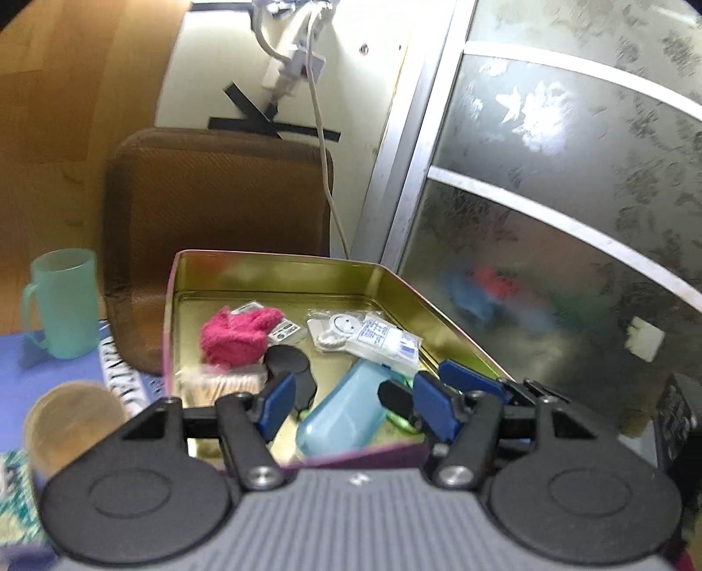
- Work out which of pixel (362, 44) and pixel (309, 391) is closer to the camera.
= pixel (309, 391)
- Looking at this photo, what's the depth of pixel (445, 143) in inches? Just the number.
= 21.4
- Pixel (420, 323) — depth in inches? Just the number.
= 16.8
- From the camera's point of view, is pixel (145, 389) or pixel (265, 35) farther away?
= pixel (265, 35)
